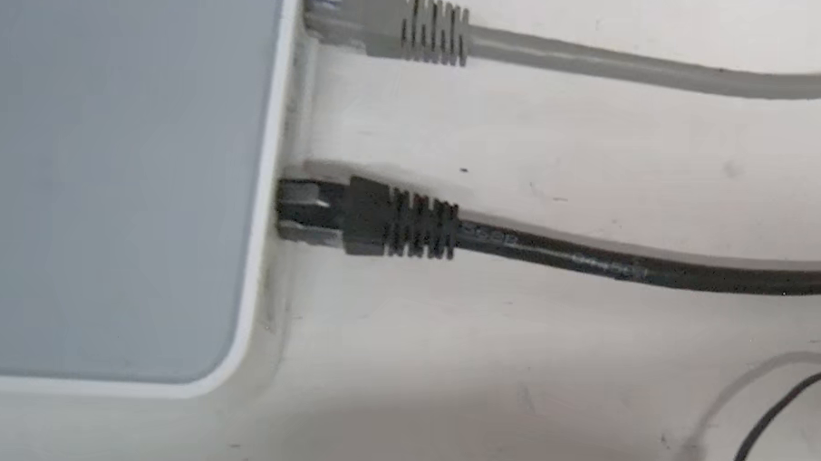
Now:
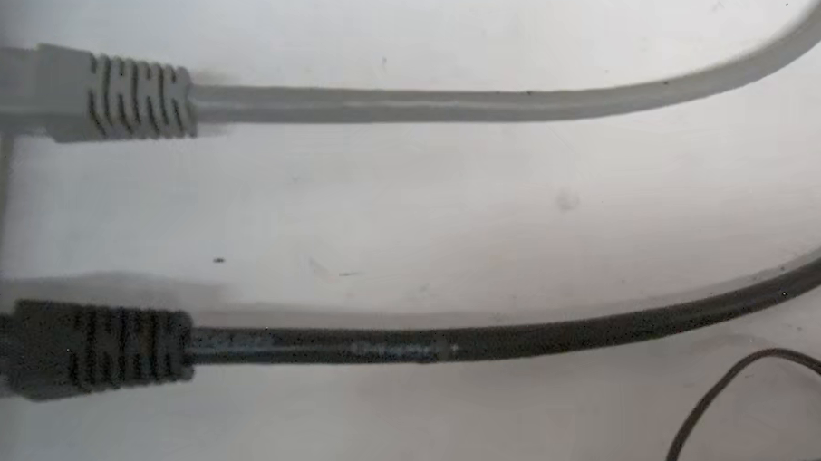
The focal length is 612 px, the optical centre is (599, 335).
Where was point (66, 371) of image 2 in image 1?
[381, 236]
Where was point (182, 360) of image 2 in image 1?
[454, 242]
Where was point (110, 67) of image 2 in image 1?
[418, 2]
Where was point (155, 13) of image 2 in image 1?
out of view
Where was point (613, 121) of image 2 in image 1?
[778, 105]
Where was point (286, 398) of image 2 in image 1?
[509, 287]
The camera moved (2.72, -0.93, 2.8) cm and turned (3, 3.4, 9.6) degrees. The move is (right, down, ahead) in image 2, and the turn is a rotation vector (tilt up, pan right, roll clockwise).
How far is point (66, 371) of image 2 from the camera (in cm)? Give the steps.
In image 1: (381, 236)
Lens distortion: small
Without the rotation = (381, 236) rotated by (-3, -3.4, -9.6) degrees = (329, 308)
Shift in x = 329 - 66 = 263 px
Pixels from centre = 329 - 599 = -270 px
Depth = (focal length * move right - pixels from centre * move ahead) / shift = (612 * 2.72 - (-270) * 2.8) / 263 = (1664.64 - (-756)) / 263 = 2420.64 / 263 = 9.2 cm
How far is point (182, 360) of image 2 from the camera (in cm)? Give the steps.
In image 1: (454, 242)
Lens distortion: small
Without the rotation = (454, 242) rotated by (-3, -3.4, -9.6) degrees = (405, 302)
Shift in x = 405 - 182 = 223 px
Pixels from centre = 405 - 599 = -194 px
Depth = (focal length * move right - pixels from centre * move ahead) / shift = (612 * 2.72 - (-194) * 2.8) / 223 = (1664.64 - (-543.2)) / 223 = 2207.84 / 223 = 9.9 cm
